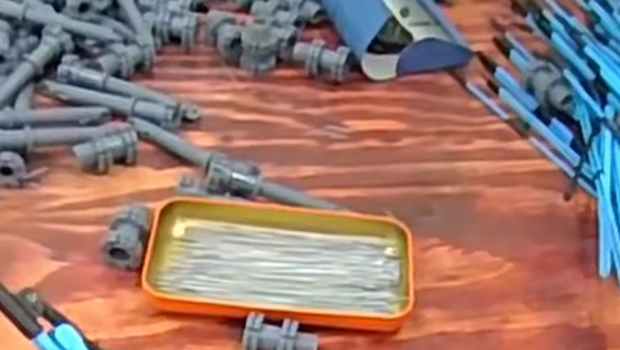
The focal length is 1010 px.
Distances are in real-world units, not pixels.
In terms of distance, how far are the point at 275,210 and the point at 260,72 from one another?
158 millimetres

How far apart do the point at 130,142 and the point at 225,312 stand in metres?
0.14

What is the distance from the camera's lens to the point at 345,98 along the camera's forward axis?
2.330 feet

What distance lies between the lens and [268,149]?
25.95 inches

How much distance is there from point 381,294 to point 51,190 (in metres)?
0.21

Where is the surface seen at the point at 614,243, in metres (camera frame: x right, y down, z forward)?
(0.174, 0.040, 0.580)

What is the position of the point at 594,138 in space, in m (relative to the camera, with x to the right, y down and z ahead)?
(0.184, -0.023, 0.659)

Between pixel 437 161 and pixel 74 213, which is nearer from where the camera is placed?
pixel 74 213

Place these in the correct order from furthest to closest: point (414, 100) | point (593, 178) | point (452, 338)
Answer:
point (414, 100) > point (593, 178) > point (452, 338)

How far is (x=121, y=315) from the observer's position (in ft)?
1.78

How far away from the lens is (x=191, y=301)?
1.797ft

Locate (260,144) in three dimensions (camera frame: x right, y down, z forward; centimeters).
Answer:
(-3.2, -2.0, 66.2)

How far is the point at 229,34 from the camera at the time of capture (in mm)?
717

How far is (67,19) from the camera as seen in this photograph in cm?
69.7

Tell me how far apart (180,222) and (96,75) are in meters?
0.15

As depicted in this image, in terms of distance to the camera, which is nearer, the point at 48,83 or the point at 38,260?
the point at 38,260

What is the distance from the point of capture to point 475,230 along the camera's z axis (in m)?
0.62

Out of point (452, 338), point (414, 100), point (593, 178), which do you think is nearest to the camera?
point (452, 338)

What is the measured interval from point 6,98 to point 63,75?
4.1 cm

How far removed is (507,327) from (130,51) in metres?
0.32

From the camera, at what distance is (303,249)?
1.918 feet

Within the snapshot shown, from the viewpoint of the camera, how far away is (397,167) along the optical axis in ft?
2.16

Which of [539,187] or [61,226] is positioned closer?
[61,226]
